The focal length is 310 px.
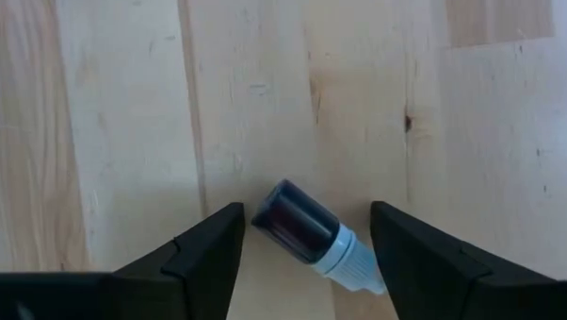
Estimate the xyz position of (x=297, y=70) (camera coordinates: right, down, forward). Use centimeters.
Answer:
(0.5, -3.0, 10.1)

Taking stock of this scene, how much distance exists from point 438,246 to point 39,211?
4.85 inches

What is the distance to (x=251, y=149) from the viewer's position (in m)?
0.102

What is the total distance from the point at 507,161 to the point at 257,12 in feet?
0.320

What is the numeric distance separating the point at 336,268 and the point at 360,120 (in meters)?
0.048

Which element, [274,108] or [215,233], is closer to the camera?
[215,233]

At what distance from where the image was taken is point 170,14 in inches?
3.95

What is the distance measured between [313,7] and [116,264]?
0.358 feet

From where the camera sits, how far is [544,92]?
10.2 cm

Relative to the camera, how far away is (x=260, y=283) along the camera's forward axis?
103 millimetres

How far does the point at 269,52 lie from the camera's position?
101mm

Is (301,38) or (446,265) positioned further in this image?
(301,38)

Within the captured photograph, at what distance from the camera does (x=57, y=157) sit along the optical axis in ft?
0.333

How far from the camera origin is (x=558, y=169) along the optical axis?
10.3 cm

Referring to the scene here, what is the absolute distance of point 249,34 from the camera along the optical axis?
0.101 meters

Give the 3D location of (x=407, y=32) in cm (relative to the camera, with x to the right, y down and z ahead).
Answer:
(4.1, -4.2, 10.1)
